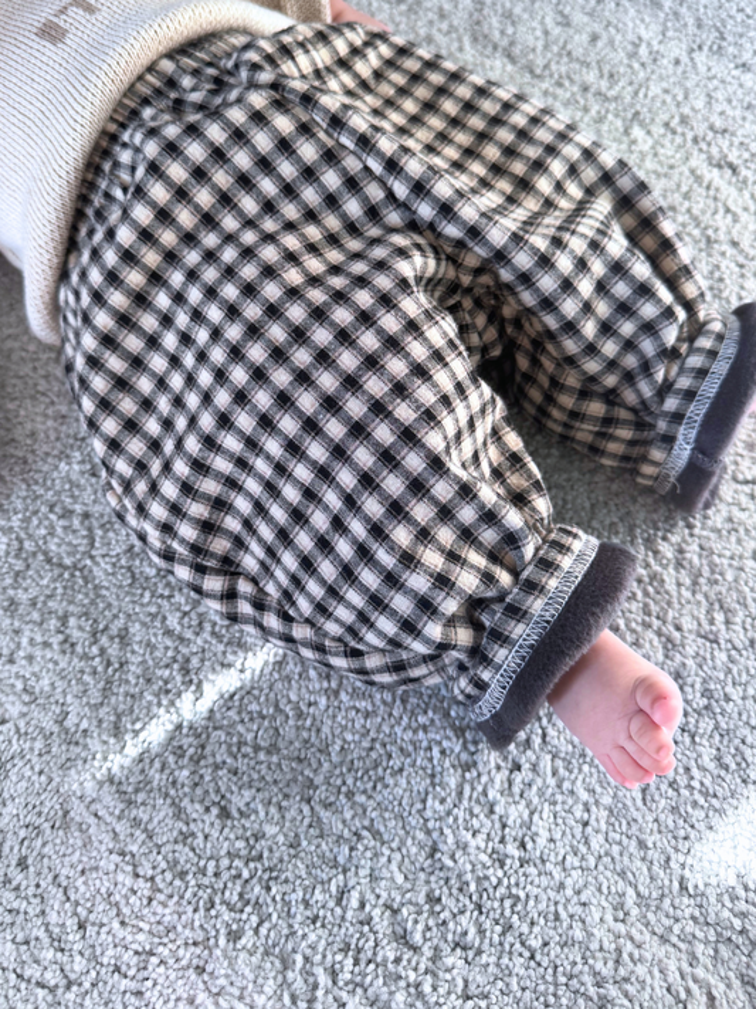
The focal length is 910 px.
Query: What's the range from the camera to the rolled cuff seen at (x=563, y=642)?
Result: 37 cm.
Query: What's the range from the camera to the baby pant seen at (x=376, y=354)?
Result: 37 cm.
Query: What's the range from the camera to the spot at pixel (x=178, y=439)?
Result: 40 cm.
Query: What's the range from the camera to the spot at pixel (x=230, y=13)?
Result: 43 cm.
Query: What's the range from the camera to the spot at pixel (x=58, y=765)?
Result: 44 cm.
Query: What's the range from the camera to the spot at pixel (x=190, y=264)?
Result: 40 cm.
